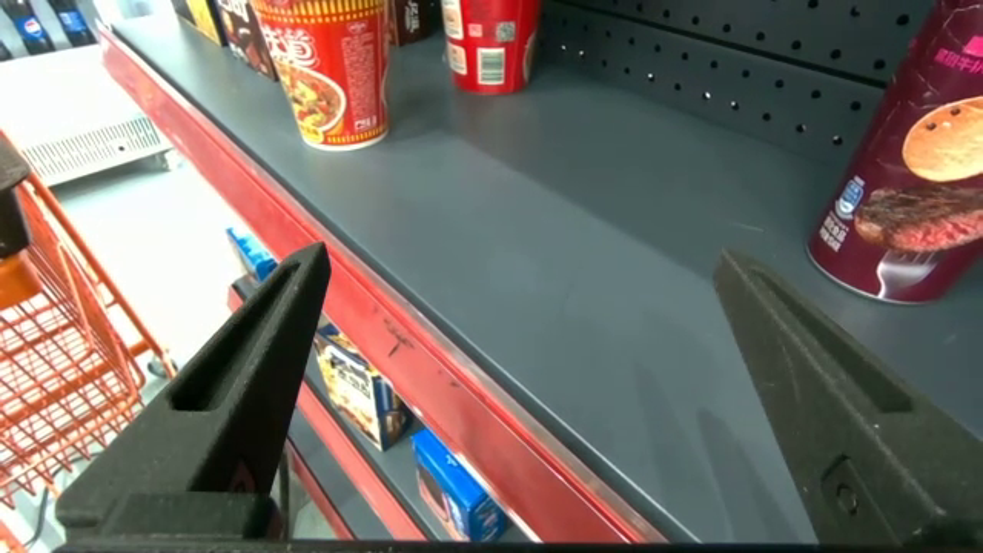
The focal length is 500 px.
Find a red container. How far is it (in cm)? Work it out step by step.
Location: (489, 25)
Opposite edges: (447, 46), (533, 46)
Apparent size = 533 − 447 = 86 px
Physical size ≈ 7.3 cm
Depth = focal length × physical size / apparent size = 500 × 7.3 / 86 = 42.4 cm
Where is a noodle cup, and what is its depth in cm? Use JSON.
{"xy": [323, 33], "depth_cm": 29.8}
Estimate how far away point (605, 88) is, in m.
0.454
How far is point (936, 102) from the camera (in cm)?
20.1
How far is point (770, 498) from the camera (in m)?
0.193
